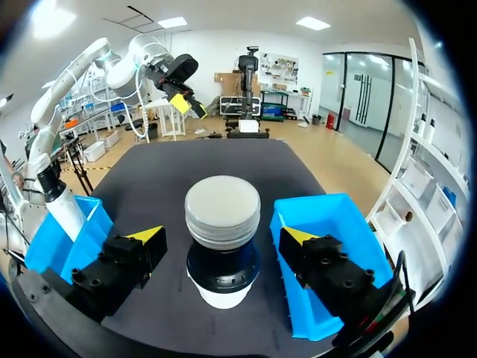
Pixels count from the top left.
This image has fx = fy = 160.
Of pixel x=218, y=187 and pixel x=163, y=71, pixel x=163, y=71 is higher.
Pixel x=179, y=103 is 204 millimetres above the table.
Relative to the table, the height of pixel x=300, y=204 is 63 millimetres.
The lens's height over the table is 253 millimetres.
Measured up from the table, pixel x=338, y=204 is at 53 millimetres.
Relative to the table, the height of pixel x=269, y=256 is 0 millimetres.
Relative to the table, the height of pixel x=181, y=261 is 0 millimetres.
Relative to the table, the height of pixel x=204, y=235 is 188 millimetres.
